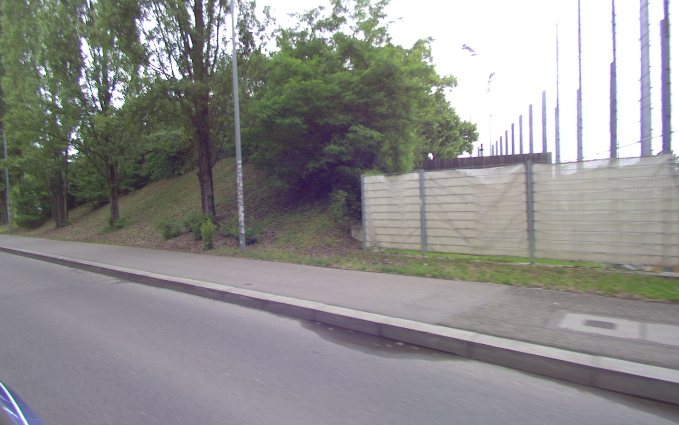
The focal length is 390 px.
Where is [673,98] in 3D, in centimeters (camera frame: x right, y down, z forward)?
(613, -205, 742)

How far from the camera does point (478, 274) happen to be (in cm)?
731

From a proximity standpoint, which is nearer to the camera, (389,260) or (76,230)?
(389,260)

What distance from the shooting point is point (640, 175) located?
7382 millimetres

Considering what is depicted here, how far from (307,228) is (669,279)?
967cm

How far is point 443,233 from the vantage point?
9.72m

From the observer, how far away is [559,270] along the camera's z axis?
7.68 meters

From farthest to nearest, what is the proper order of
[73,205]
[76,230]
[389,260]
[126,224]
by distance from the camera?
[73,205], [76,230], [126,224], [389,260]

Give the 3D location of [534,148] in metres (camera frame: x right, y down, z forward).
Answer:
(8.90, -2.83, 18.20)

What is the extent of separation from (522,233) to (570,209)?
1.02 meters

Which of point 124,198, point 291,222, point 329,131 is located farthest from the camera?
point 124,198

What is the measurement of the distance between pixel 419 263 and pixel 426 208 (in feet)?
5.83

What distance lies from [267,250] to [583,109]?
10243mm

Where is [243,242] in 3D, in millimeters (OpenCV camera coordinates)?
(-3441, 1038, 13732)

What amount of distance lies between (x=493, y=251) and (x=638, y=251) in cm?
257

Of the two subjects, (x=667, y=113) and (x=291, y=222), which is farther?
(x=291, y=222)

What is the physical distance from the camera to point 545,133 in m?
16.3

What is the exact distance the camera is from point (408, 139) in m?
14.5

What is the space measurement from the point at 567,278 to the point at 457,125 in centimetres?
2608

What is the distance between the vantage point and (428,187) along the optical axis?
32.4 ft

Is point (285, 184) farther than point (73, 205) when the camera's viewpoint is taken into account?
No

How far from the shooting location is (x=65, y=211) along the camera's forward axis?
28651 mm

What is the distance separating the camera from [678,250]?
7122 mm
